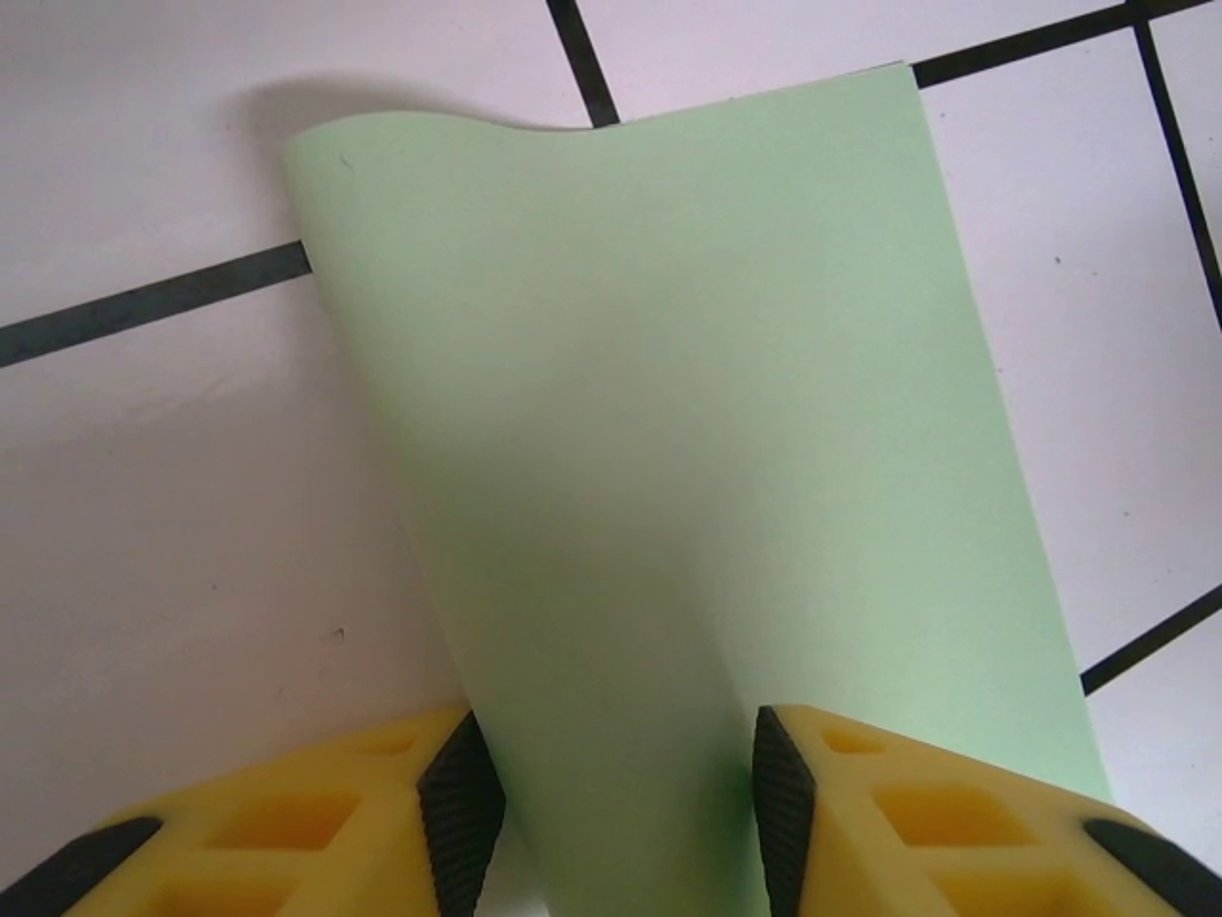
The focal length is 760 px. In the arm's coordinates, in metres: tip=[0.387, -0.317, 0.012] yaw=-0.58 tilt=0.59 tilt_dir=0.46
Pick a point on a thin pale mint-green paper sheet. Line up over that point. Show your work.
Thin pale mint-green paper sheet: pixel (673, 354)
Spot straight below the gripper: (618, 738)
Offset right in the image ≈ 0.009 m
Offset up in the image ≈ 0.049 m
Image right, in the arm's axes = (cos(yaw), sin(yaw)) = (cos(-0.58), sin(-0.58)) = (0.836, -0.548)
Image up, in the arm's axes = (-sin(yaw), cos(yaw)) = (0.548, 0.836)
Move = offset right · image right + offset up · image up = 0.009 · (0.836, -0.548) + 0.049 · (0.548, 0.836) = (0.034, 0.036) m
Goal = tip + move = (0.387, -0.317) + (0.034, 0.036) = (0.421, -0.281) m
Length of the move = √(0.034² + 0.036²) = 0.050 m
Already lined up (within 0.02 m)? 0.050 ≥ 0.02, so no
